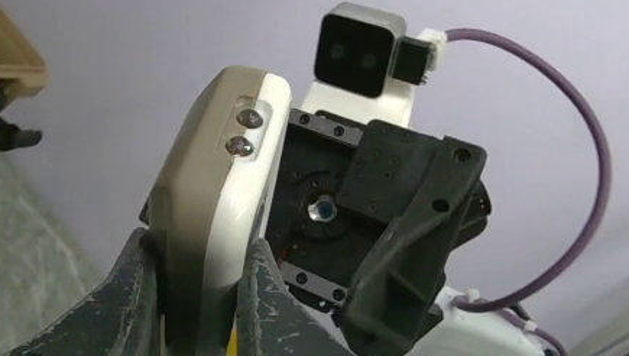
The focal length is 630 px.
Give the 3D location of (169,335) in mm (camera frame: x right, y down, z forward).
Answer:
(-20, 22, 86)

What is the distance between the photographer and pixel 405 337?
0.913 ft

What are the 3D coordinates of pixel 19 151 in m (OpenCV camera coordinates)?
(-0.412, -0.037, 0.826)

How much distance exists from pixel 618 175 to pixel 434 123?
0.795 feet

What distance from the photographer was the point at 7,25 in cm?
63.8

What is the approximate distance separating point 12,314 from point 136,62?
1.159 feet

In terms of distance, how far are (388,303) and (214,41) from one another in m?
0.582

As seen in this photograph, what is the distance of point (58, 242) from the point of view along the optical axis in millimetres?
774

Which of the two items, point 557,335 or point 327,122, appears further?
point 557,335

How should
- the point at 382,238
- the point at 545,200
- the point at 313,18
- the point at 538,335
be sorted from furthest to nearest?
the point at 545,200 > the point at 313,18 > the point at 538,335 > the point at 382,238

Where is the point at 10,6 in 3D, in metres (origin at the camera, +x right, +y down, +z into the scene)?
(-0.409, -0.231, 0.792)

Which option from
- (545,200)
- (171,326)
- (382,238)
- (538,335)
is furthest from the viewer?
(545,200)

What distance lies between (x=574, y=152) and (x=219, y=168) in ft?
2.601

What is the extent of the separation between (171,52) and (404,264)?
0.595 metres

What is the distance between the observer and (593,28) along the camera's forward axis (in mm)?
801

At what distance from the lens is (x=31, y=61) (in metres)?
0.636

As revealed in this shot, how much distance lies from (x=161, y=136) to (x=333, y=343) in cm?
76.3

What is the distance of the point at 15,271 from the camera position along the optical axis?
66.6 centimetres

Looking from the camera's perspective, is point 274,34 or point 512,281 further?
point 512,281

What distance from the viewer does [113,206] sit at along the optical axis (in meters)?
0.835

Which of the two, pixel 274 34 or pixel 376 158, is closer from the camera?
pixel 376 158

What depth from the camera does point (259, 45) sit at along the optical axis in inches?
31.06

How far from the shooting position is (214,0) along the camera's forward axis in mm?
779
